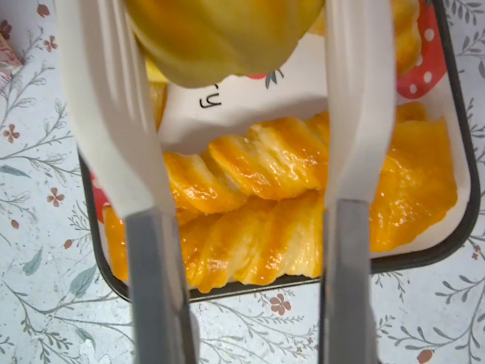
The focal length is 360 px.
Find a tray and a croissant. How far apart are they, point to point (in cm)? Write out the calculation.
Tray: pixel (212, 111), depth ≈ 26.4 cm
Croissant: pixel (269, 164), depth ≈ 22.2 cm
Gap in the image plane ≈ 5.4 cm
Depth gap = 26.4 - 22.2 = 4.2 cm
Straight-line distance = sqrt(gap in the image plane^2 + depth gap^2) = sqrt(5.4^2 + 4.2^2) = 6.8 cm
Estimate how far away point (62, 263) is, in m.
0.284
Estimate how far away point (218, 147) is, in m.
0.232
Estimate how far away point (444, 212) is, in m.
0.206
